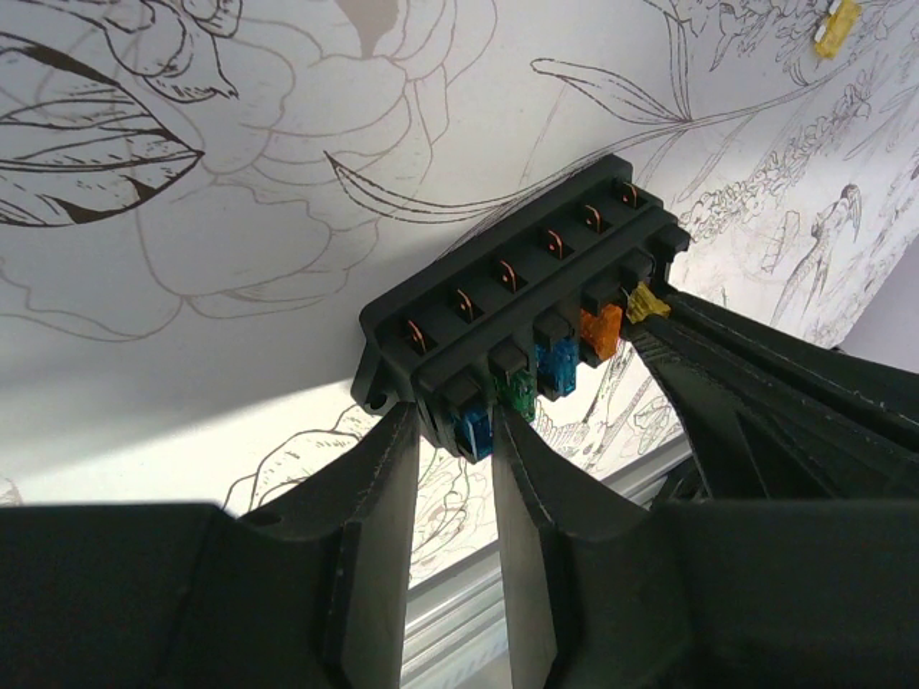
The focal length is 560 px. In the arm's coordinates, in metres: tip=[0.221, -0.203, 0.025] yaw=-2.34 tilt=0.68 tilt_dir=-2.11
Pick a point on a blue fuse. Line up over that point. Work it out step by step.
Blue fuse: pixel (556, 365)
Going straight down, the gripper lands at: (436, 414)
Error right in the image: about 0.035 m
Error up in the image: about 0.004 m
Image right, in the arm's axes = (cos(yaw), sin(yaw)) = (cos(-2.34), sin(-2.34)) = (-0.696, -0.718)
Image up, in the arm's axes = (-sin(yaw), cos(yaw)) = (0.718, -0.696)
Move = error right * image right + error up * image up = 0.035 * (-0.696, -0.718) + 0.004 * (0.718, -0.696) = (-0.021, -0.028) m
New position = tip + move = (0.221, -0.203) + (-0.021, -0.028) = (0.200, -0.231) m
Length of the move = sqrt((-0.021)^2 + (-0.028)^2) = 0.035 m
Lined up before moving (within 0.02 m)? 0.035 >= 0.02, so no
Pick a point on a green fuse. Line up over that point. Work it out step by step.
Green fuse: pixel (519, 388)
Going straight down, the gripper lands at: (436, 414)
Error right in the image: about 0.018 m
Error up in the image: about 0.007 m
Image right, in the arm's axes = (cos(yaw), sin(yaw)) = (cos(-2.34), sin(-2.34)) = (-0.696, -0.718)
Image up, in the arm's axes = (-sin(yaw), cos(yaw)) = (0.718, -0.696)
Move = error right * image right + error up * image up = 0.018 * (-0.696, -0.718) + 0.007 * (0.718, -0.696) = (-0.008, -0.018) m
New position = tip + move = (0.221, -0.203) + (-0.008, -0.018) = (0.213, -0.221) m
Length of the move = sqrt((-0.008)^2 + (-0.018)^2) = 0.01970 m
Lined up before moving (within 0.02 m)? 0.01970 < 0.02, so yes
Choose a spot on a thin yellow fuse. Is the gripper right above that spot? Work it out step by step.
Thin yellow fuse: pixel (642, 302)
Going straight down, the gripper lands at: (436, 414)
Error right in the image: about 0.062 m
Error up in the image: about 0.016 m
Image right, in the arm's axes = (cos(yaw), sin(yaw)) = (cos(-2.34), sin(-2.34)) = (-0.696, -0.718)
Image up, in the arm's axes = (-sin(yaw), cos(yaw)) = (0.718, -0.696)
Move = error right * image right + error up * image up = 0.062 * (-0.696, -0.718) + 0.016 * (0.718, -0.696) = (-0.032, -0.056) m
New position = tip + move = (0.221, -0.203) + (-0.032, -0.056) = (0.189, -0.259) m
Length of the move = sqrt((-0.032)^2 + (-0.056)^2) = 0.064 m
Lined up (within 0.02 m)? 0.064 >= 0.02, so no
